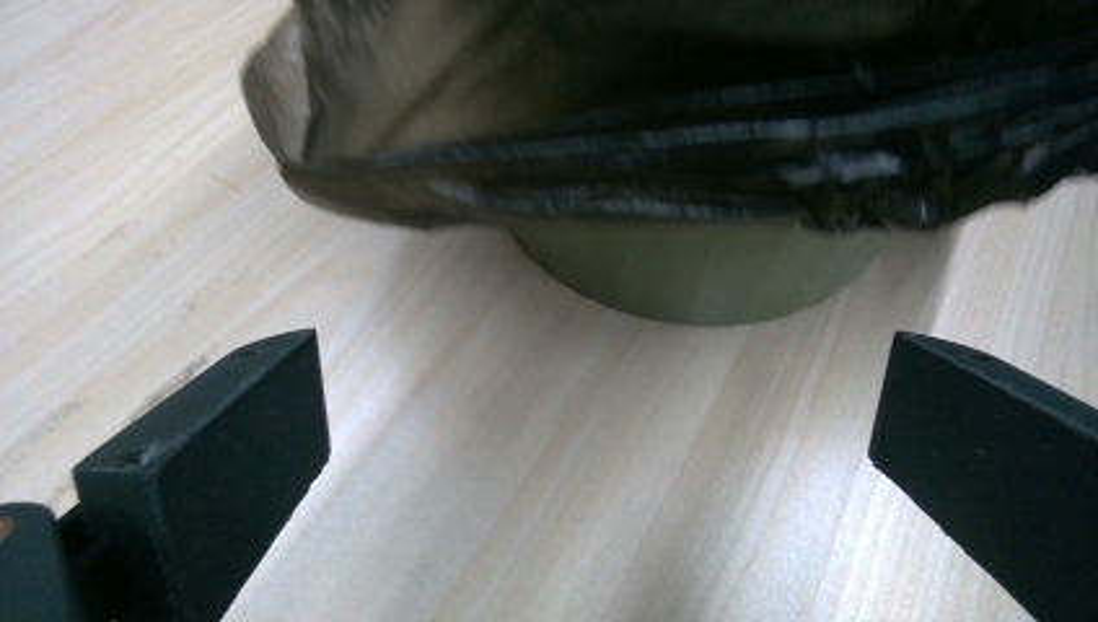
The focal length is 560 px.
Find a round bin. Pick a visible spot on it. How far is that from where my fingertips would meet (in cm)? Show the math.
Where the fingertips would meet: at (596, 348), depth ~ 11.4 cm
Round bin: at (687, 278), depth ~ 17.5 cm
Forward = object depth - fingertip depth = 17.5 - 11.4 = 6.1 cm
Right of the fingertips ~ 3.3 cm
Down from the fingertips ~ -1.8 cm
Distance = sqrt(forward**2 + right**2 + down**2) = sqrt(6.1**2 + 3.3**2 + (-1.8)**2) = 7.2 cm
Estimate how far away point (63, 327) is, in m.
0.21
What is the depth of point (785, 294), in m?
0.18
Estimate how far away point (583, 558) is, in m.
0.16
